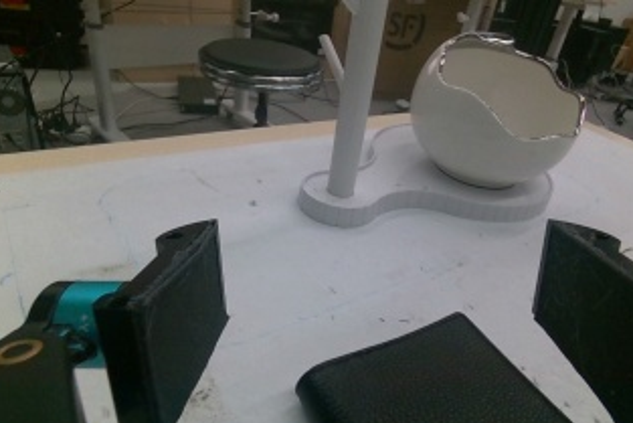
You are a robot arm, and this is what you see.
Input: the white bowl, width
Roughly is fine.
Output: 12 centimeters
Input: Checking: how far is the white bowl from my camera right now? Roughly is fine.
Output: 38 centimeters
